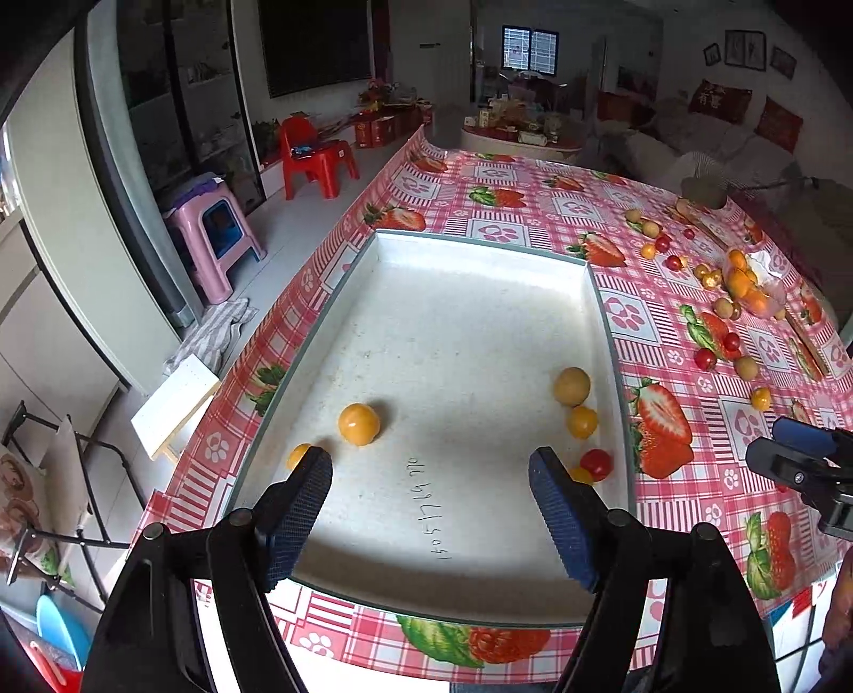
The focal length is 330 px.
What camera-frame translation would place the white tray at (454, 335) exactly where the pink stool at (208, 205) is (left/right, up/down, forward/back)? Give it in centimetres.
87.8 centimetres left; 59.7 centimetres up; 70.6 centimetres forward
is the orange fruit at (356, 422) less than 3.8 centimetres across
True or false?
True
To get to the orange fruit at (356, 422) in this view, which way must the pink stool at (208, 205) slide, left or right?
Right
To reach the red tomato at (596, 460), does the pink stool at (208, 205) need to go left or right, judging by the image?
Right
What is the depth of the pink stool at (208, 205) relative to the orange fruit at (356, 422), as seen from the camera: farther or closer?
Farther
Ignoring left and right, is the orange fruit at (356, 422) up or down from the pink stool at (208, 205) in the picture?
Down
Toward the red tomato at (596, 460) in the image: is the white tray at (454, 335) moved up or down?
Down
